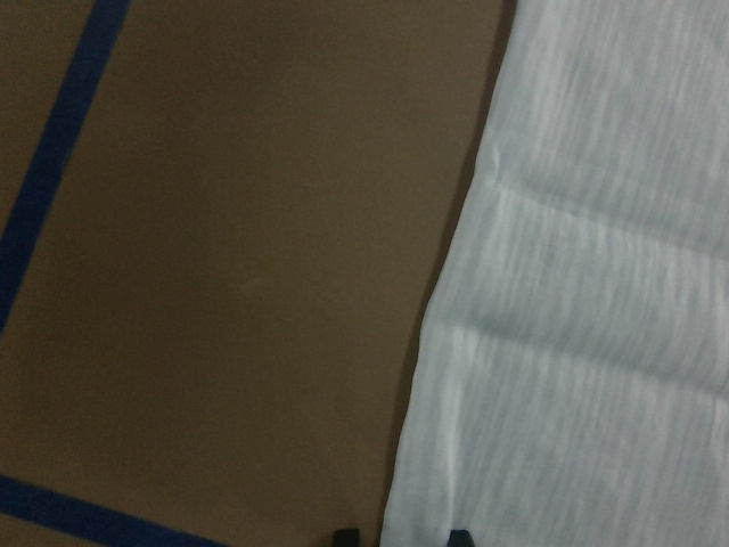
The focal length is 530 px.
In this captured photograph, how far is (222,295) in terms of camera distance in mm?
154

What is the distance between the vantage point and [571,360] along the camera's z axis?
0.16m

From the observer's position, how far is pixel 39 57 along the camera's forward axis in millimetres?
155

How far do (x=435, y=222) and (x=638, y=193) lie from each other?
0.06m

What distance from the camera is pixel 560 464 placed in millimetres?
156

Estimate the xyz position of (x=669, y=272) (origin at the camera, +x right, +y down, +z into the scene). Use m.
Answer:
(0.093, -0.001, 0.162)

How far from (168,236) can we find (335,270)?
0.163ft

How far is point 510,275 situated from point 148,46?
0.419 ft

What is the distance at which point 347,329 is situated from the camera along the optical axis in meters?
0.15

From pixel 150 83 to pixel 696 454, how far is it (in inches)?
7.76

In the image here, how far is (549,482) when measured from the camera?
15.6 centimetres

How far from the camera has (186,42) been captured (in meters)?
0.16

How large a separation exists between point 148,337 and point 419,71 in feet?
0.37

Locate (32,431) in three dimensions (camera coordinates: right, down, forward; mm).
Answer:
(-93, 43, 148)

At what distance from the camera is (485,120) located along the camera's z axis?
0.16 m

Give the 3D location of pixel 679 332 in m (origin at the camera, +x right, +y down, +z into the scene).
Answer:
(0.095, 0.017, 0.160)

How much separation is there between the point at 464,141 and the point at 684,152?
6.9 centimetres

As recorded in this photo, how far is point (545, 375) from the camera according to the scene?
157 mm
